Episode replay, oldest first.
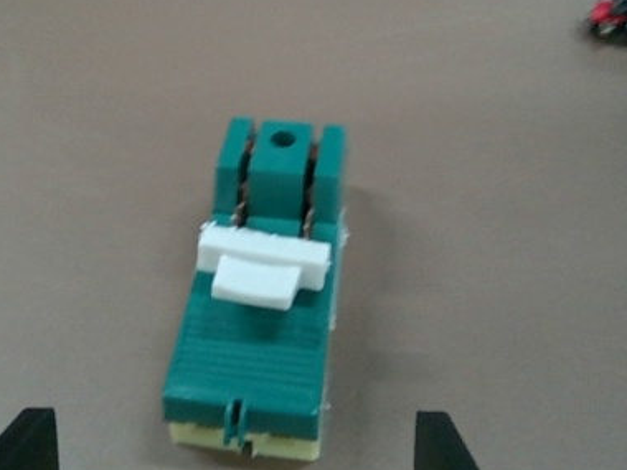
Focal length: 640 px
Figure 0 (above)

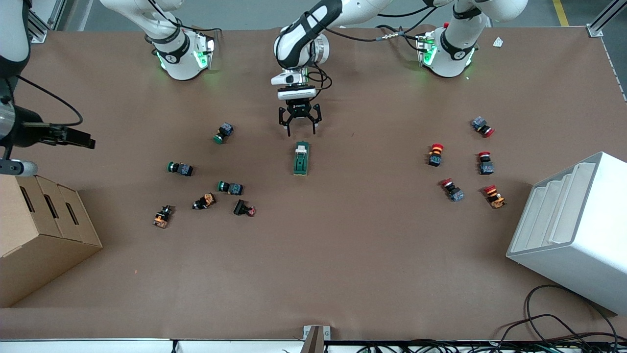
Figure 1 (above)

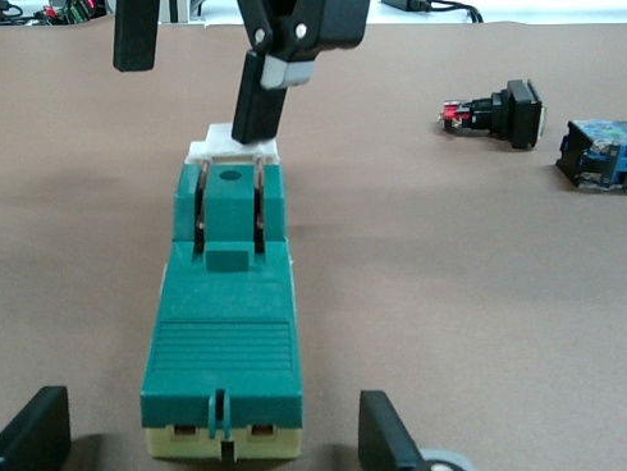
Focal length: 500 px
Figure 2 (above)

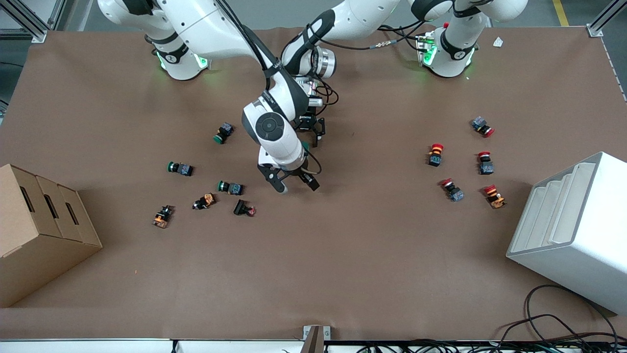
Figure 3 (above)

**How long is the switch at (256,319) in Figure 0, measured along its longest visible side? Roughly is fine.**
Best guess, 11 centimetres.

